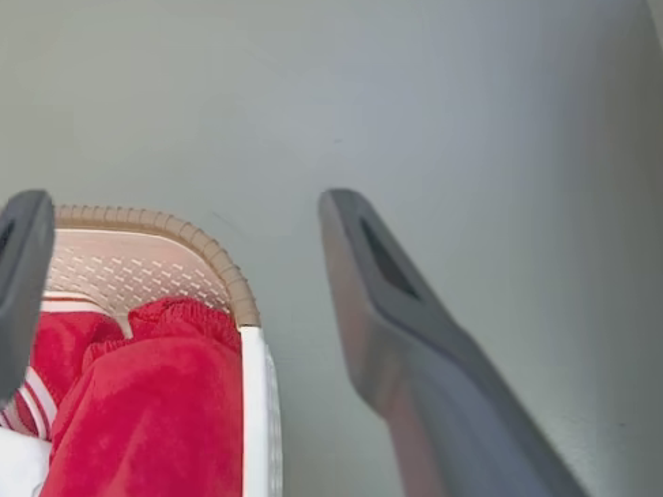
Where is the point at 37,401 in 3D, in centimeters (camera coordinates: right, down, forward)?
(-17.0, 9.2, 37.8)

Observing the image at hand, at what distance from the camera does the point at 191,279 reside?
0.339 metres

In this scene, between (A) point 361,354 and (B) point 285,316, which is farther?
(B) point 285,316

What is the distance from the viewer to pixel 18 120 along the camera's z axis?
495 millimetres

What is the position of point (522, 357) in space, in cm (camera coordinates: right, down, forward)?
(9.7, 5.6, 40.0)

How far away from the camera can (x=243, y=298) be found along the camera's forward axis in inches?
11.26

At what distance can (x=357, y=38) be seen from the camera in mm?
473

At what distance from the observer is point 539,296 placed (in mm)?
409

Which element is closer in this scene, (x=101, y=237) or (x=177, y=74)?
(x=101, y=237)

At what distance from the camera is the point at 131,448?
0.320 m

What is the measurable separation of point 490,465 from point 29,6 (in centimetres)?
58.1

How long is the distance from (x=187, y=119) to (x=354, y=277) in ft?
1.320

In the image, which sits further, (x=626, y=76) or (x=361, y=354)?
(x=626, y=76)

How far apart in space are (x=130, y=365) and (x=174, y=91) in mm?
229

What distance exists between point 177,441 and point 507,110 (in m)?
0.279

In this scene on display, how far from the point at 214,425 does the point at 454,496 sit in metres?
0.275

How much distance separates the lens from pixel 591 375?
0.394 m

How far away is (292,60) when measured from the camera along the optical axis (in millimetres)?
475

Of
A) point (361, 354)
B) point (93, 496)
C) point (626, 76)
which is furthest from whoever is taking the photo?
point (626, 76)

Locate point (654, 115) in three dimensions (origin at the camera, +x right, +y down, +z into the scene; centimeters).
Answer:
(18.1, -7.9, 42.9)

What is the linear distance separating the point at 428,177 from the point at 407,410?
362 mm

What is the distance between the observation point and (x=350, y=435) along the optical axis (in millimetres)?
396

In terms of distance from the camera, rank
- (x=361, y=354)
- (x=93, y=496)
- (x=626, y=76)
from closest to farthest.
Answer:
(x=361, y=354), (x=93, y=496), (x=626, y=76)
